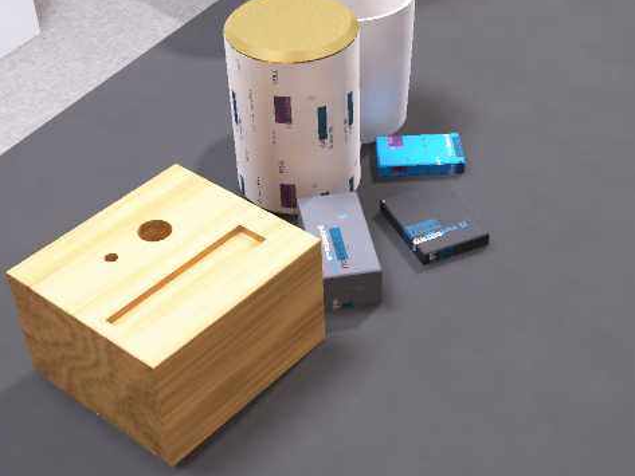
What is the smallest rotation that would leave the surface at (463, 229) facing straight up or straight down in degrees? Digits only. 0
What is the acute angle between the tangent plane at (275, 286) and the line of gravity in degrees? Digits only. 0
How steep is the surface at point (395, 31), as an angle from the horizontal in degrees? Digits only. 88
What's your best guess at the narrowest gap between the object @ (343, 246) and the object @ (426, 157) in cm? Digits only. 4.7
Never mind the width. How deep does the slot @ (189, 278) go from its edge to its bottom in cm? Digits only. 0.5
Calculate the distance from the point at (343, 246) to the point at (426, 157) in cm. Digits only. 11.5
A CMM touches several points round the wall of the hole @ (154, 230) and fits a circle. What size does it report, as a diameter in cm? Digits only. 1.7
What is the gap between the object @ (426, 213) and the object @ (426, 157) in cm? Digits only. 1.8
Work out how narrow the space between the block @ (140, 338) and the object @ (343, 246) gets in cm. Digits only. 1.3
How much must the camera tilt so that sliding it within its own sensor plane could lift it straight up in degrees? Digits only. 40
